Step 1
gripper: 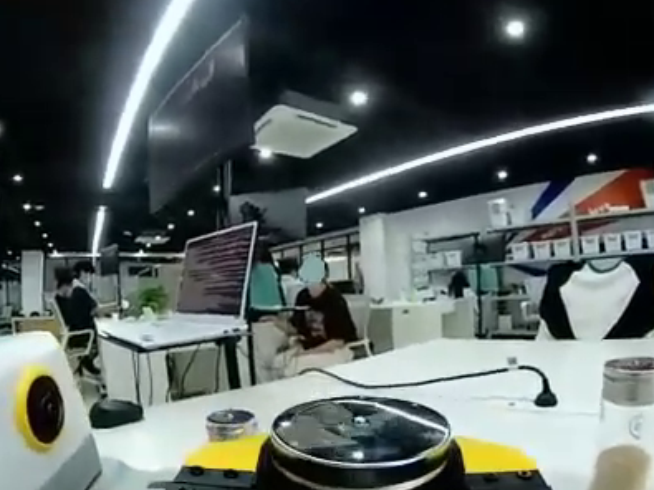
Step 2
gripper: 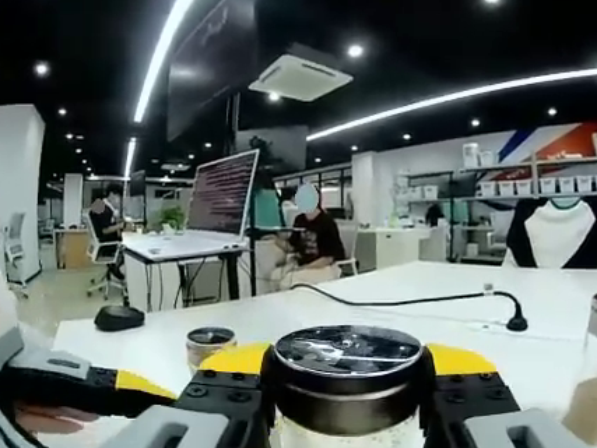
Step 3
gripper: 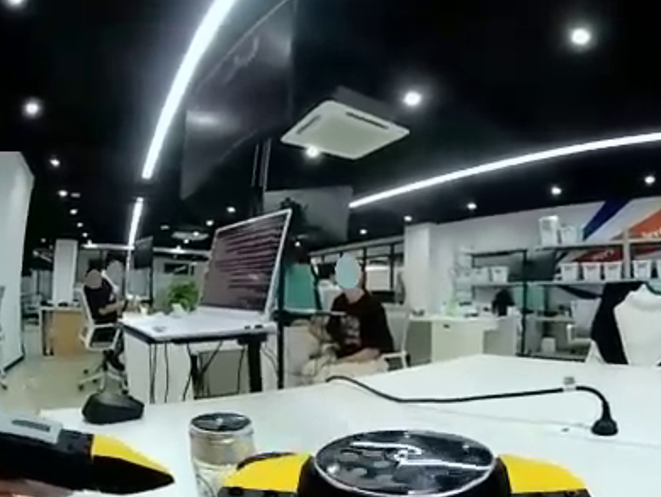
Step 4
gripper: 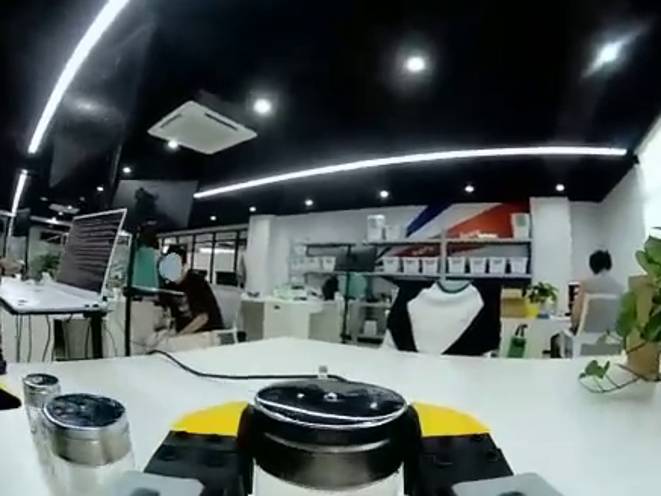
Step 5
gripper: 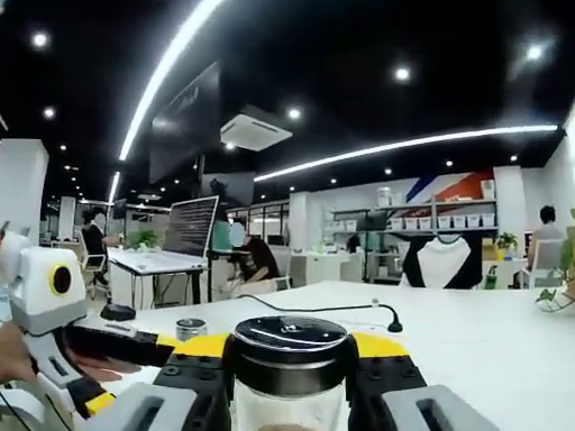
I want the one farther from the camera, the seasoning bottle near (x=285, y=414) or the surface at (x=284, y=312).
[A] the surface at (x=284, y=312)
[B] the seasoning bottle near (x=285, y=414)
[A] the surface at (x=284, y=312)
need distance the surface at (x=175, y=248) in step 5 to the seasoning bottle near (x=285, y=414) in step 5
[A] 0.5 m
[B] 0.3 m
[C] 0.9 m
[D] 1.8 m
[C] 0.9 m
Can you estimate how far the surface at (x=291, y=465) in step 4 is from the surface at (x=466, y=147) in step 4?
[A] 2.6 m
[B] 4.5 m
[B] 4.5 m
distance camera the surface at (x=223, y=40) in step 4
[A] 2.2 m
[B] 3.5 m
[A] 2.2 m
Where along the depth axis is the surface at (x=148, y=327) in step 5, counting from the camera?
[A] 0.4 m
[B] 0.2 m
[A] 0.4 m
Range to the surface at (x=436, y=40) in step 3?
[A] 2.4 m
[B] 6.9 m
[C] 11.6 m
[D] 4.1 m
[A] 2.4 m
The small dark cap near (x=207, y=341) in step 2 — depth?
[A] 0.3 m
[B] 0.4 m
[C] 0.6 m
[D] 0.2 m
[D] 0.2 m
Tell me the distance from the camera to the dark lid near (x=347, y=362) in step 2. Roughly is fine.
0.1 m
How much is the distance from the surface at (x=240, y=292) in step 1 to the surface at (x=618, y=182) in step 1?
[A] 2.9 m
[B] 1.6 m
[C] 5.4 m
[C] 5.4 m
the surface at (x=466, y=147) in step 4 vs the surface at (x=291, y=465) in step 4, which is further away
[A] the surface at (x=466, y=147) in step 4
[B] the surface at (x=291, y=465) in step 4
[A] the surface at (x=466, y=147) in step 4
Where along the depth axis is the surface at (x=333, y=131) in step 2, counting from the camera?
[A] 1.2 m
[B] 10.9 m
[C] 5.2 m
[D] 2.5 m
[C] 5.2 m
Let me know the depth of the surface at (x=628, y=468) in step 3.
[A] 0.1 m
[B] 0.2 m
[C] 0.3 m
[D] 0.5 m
[B] 0.2 m
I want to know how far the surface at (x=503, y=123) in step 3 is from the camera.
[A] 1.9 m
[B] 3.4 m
[B] 3.4 m
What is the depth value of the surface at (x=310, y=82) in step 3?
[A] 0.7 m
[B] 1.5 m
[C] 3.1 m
[C] 3.1 m
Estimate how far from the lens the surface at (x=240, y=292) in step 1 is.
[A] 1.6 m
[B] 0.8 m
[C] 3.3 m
[B] 0.8 m
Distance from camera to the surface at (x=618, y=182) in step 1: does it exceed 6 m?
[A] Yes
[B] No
[B] No
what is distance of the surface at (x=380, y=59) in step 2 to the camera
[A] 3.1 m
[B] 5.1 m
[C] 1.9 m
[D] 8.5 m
[A] 3.1 m
